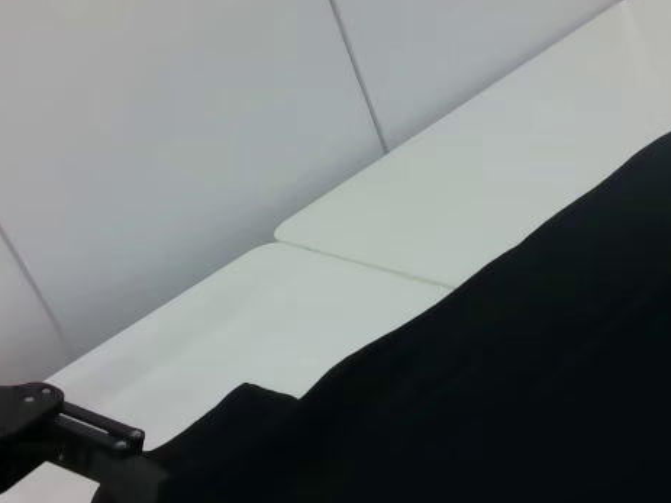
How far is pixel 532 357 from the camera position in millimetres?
524

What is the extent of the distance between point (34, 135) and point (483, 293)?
16.33 inches

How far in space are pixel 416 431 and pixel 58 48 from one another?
0.469 meters

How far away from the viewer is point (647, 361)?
0.484 m

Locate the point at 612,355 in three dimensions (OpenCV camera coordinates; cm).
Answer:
(15.4, 5.8, 49.9)

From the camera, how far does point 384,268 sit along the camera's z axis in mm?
709

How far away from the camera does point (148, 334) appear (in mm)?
769

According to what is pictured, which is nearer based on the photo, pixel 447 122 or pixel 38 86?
pixel 38 86

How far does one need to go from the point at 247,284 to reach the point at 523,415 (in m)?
0.357

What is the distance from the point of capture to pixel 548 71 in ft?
3.183

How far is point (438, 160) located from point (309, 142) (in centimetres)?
13.5

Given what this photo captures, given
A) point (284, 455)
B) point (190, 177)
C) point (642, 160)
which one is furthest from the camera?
point (190, 177)

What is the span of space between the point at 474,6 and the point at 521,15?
6.9 cm

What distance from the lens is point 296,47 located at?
87.1 centimetres

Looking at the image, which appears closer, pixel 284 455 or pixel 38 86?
pixel 284 455

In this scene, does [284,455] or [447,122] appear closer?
[284,455]

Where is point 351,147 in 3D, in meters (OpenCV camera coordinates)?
(0.017, -0.111, 0.934)

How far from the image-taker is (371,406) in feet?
1.780

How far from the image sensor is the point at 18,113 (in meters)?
0.748

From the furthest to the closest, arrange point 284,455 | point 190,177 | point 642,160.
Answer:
1. point 190,177
2. point 642,160
3. point 284,455

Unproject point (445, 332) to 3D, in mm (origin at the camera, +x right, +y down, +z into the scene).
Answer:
(73, 54, 584)

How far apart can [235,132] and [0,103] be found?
0.220 m

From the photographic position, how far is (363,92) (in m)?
0.925
